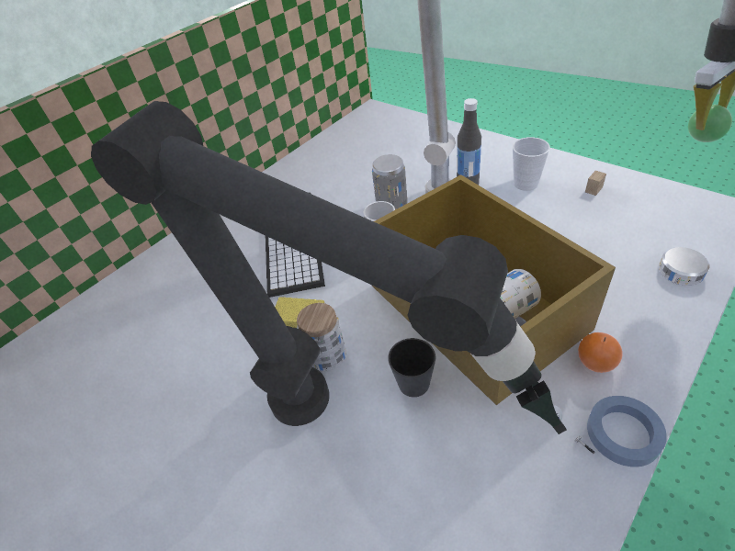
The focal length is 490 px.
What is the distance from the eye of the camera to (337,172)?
143.6 cm

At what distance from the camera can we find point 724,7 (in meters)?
0.784

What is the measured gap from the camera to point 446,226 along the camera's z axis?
1.120 m

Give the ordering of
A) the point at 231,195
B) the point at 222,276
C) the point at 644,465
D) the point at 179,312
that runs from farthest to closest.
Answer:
1. the point at 179,312
2. the point at 644,465
3. the point at 222,276
4. the point at 231,195

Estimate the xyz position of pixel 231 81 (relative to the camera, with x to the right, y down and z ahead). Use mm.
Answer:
(-354, -504, 1280)

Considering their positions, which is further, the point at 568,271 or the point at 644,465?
the point at 568,271

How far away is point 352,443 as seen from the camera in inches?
33.30

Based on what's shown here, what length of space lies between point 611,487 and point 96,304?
3.666 ft

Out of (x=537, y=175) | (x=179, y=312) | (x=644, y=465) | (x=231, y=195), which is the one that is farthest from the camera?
(x=537, y=175)

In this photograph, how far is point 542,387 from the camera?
569 mm

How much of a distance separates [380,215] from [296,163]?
1.539 ft

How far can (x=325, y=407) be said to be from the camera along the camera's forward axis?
0.892 meters

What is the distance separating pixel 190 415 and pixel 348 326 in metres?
0.346

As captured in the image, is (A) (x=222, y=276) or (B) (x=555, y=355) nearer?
(A) (x=222, y=276)

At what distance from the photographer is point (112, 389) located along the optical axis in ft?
3.220

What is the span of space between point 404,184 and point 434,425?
603 mm

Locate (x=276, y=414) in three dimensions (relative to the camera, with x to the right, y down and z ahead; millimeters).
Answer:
(-161, 245, 871)

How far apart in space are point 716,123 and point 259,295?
84.5 centimetres

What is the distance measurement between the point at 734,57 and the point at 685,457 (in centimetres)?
120.7

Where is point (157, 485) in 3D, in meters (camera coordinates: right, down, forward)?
(-0.354, 0.354, 0.832)

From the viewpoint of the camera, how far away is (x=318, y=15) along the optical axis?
1.415m

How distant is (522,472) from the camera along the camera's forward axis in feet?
2.556

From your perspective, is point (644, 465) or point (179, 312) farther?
point (179, 312)
